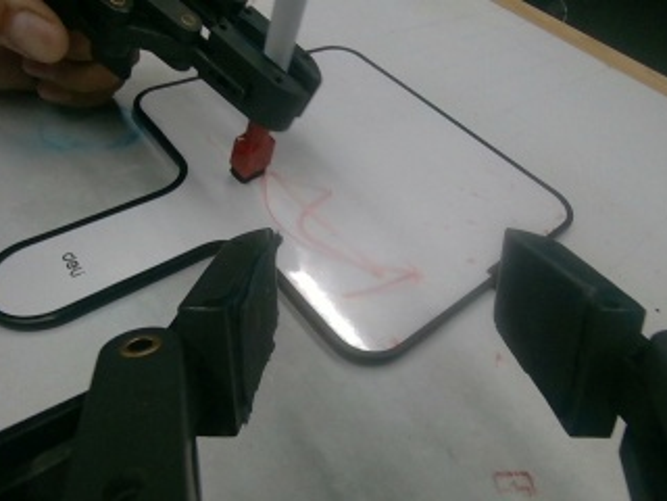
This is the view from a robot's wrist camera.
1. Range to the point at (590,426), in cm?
About 7.7 cm from the camera.
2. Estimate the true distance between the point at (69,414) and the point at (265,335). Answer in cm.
Around 3.4 cm.
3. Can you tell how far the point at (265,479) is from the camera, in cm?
Estimated at 13.9 cm.
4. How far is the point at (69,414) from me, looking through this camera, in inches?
2.5 in or so.
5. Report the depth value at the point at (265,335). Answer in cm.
About 8.8 cm from the camera.
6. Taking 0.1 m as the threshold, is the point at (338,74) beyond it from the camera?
Yes.
